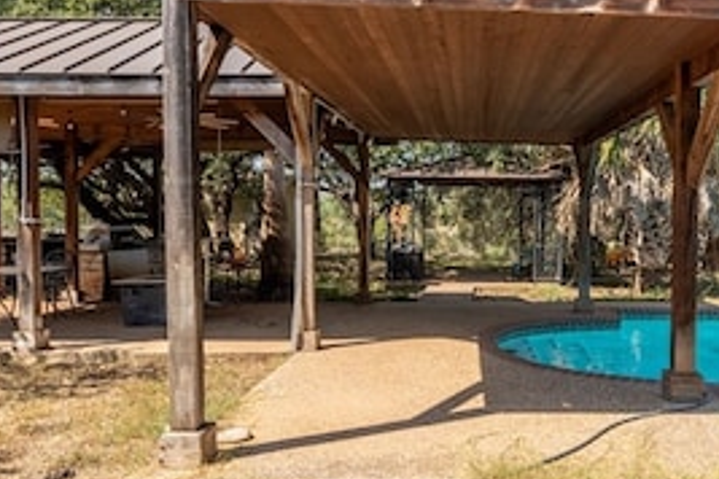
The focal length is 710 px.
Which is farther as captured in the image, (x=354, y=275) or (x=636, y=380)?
(x=354, y=275)

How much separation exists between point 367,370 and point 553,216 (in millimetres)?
11480

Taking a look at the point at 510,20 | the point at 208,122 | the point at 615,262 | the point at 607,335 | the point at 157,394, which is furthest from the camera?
the point at 615,262

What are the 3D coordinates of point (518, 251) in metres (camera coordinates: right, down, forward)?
(4.35, 0.31, 18.58)

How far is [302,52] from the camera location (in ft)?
20.6

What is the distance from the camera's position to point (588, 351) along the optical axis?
9.74 metres

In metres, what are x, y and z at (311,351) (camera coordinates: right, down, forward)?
(-0.48, 1.27, 8.30)

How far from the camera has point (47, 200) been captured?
87.7 ft

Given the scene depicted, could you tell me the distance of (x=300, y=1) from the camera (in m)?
4.52

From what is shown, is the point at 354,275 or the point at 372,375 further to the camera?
the point at 354,275

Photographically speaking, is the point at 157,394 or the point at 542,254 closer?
the point at 157,394

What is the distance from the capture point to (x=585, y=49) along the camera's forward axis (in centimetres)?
559

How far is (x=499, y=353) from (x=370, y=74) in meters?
3.40

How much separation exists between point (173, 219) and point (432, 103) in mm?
4657

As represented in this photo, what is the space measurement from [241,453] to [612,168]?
11712 mm

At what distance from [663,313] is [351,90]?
6.49 metres

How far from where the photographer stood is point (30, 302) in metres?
8.67

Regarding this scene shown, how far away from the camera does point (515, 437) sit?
4970 mm

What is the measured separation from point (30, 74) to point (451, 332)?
18.9 feet

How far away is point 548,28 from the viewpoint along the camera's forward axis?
16.8ft

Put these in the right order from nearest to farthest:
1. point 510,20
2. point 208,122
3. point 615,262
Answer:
point 510,20
point 208,122
point 615,262

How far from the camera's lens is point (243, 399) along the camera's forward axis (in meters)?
6.25

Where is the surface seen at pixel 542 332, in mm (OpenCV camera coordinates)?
(2693, 1329, 9992)
